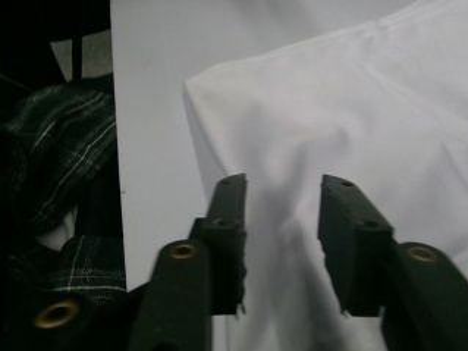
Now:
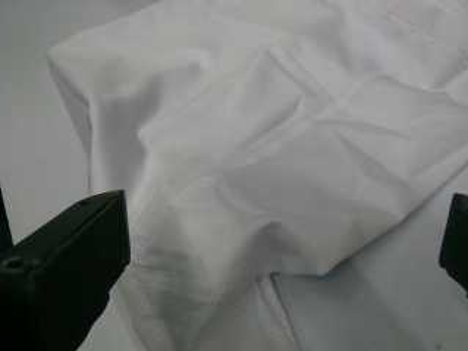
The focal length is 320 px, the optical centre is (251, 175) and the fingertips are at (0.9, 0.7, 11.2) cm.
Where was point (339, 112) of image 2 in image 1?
out of view
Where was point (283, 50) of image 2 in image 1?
[465, 150]
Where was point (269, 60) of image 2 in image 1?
[443, 160]
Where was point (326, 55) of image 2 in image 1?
out of view
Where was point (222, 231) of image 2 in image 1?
out of view
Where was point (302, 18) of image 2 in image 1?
out of view
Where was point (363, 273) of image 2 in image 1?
out of view
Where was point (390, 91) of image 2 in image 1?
out of view
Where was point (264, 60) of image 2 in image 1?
[438, 159]
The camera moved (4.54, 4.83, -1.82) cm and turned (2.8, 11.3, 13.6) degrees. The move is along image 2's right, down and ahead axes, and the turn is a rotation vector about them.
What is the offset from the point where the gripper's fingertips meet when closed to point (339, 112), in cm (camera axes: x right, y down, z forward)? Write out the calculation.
Same point in image 1: out of view, so can't triangulate
Depth by eye ≈ 15.6 cm
Right of the camera = (x − centre x) × depth ÷ focal length = (339 − 251) × 15.6 ÷ 320 = 4.3 cm
Down from the camera = (y − centre y) × depth ÷ focal length = (112 − 175) × 15.6 ÷ 320 = -3.1 cm
Offset = (right, down, depth) − fingertips = (4.3, -3.1, 15.6) − (0.9, 0.7, 11.2) = (3.4, -3.8, 4.4) cm
Would closing now pinch that exact spot? no
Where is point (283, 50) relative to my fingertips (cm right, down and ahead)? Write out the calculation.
Same point in image 1: (465, 150)
Lens distortion: small
With the camera's turn undone = (465, 150) rotated by (-2.8, -11.3, -13.6) degrees = (374, 130)
Parallax in x = 374 − 283 = 91 px
Pixels from centre = 374 − 251 = 123 px
Depth = (focal length × move right − pixels from centre × move ahead) ÷ parallax = (320 × 4.54 − 123 × (-1.82)) ÷ 91 = (1452.8 − (-223.86)) ÷ 91 = 1676.66 ÷ 91 = 18.4 cm
Right of the camera = (x − centre x) × depth ÷ focal length = (283 − 251) × 18.4 ÷ 320 = 1.8 cm
Down from the camera = (y − centre y) × depth ÷ focal length = (50 − 175) × 18.4 ÷ 320 = -7.2 cm
Offset = (right, down, depth) − fingertips = (1.8, -7.2, 18.4) − (0.9, 0.7, 11.2) = (0.9, -7.9, 7.2) cm
Would closing now pinch that exact spot? no
